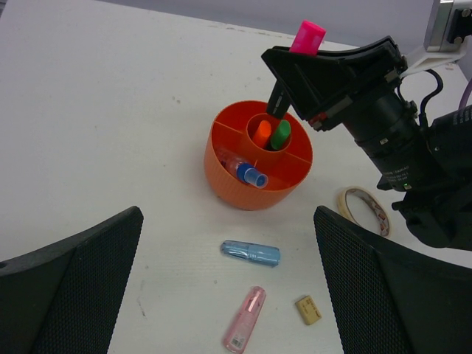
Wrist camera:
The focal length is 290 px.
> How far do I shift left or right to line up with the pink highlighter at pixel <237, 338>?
Right: 0.4 centimeters.
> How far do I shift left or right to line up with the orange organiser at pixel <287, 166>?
Right: 7.8 centimeters.
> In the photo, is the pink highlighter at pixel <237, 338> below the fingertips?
Yes.
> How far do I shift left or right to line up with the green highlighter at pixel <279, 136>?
Right: 5.9 centimeters.
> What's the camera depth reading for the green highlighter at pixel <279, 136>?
37.0 centimeters.
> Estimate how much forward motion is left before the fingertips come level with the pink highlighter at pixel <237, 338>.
0.7 centimeters.
